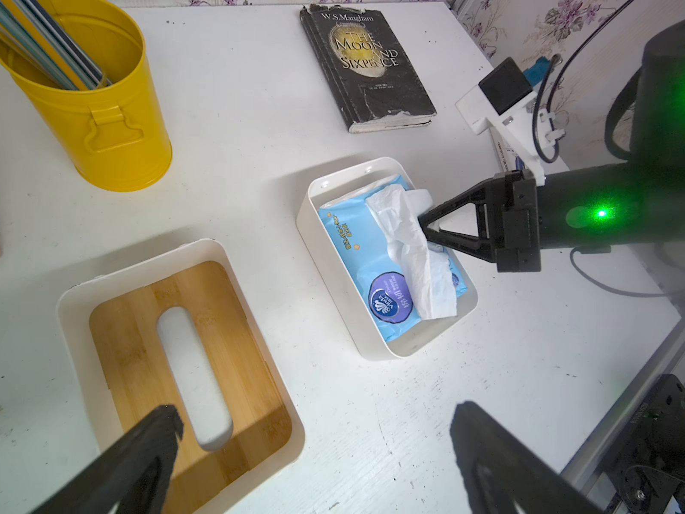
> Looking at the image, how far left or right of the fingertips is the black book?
87 mm right
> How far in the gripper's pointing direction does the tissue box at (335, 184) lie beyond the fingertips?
246 mm
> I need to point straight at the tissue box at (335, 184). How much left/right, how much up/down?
20 mm right, 10 mm up
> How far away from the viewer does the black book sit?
430 mm
